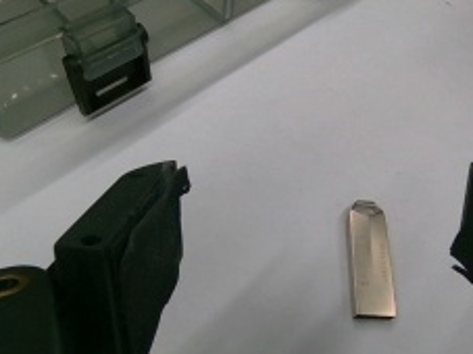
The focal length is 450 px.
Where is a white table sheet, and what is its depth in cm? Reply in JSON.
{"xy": [436, 69], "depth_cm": 19.9}
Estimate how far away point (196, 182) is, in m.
0.149
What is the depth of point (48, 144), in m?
0.147
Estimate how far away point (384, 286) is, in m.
0.139
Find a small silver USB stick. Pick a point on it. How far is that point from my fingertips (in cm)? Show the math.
Where the fingertips would meet: at (334, 201), depth ~ 11.2 cm
Small silver USB stick: at (371, 261), depth ~ 14.4 cm
Ahead = object depth - fingertip depth = 14.4 - 11.2 = 3.2 cm
Right of the fingertips ~ 1.5 cm
Down from the fingertips ~ 1.9 cm
Distance = sqrt(ahead**2 + right**2 + down**2) = sqrt(3.2**2 + 1.5**2 + 1.9**2) = 4.0 cm
